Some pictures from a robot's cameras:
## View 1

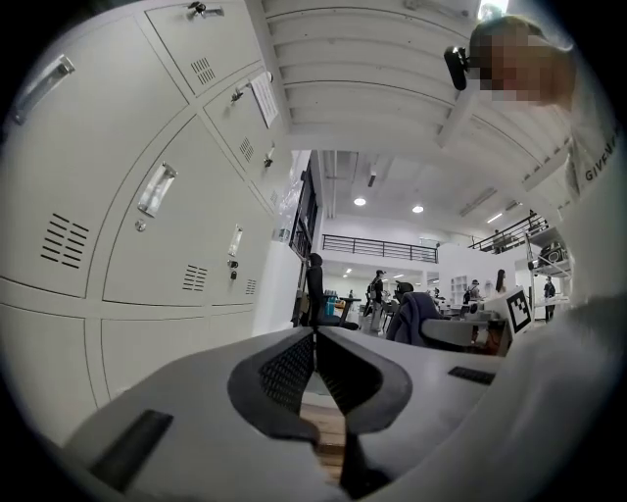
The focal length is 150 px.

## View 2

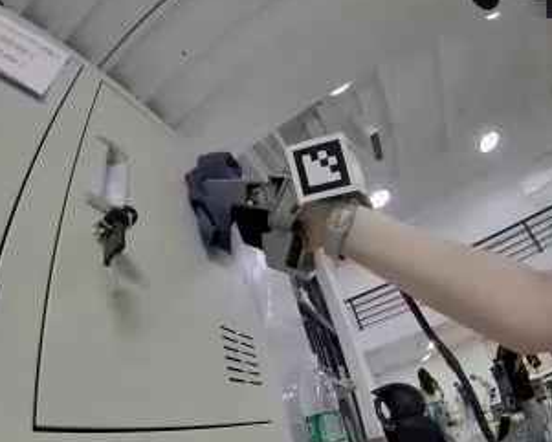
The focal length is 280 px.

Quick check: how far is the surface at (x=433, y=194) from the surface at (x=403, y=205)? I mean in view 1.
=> Approximately 1.32 metres
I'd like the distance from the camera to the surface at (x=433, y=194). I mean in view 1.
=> Approximately 4.55 metres
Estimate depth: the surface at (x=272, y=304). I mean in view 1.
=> Approximately 0.71 metres
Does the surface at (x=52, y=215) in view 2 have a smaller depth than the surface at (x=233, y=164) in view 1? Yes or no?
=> Yes
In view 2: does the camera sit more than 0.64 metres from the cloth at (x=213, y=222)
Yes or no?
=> No
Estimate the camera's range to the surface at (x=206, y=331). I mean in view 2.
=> Approximately 0.24 metres
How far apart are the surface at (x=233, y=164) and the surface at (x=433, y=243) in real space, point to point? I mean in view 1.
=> Approximately 8.72 metres
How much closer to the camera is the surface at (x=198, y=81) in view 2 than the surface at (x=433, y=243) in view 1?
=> 4.98 metres
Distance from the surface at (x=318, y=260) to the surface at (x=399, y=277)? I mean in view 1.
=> Approximately 6.59 metres
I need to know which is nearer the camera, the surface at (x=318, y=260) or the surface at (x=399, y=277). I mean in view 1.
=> The surface at (x=318, y=260)
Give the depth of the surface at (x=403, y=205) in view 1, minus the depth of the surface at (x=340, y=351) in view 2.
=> 0.94 metres
